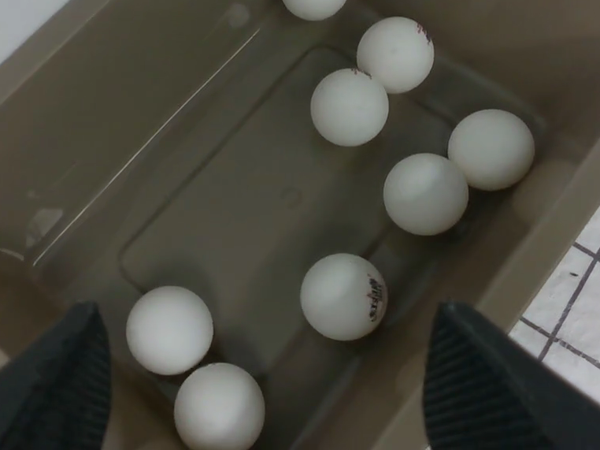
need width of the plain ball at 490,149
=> 4.0 cm
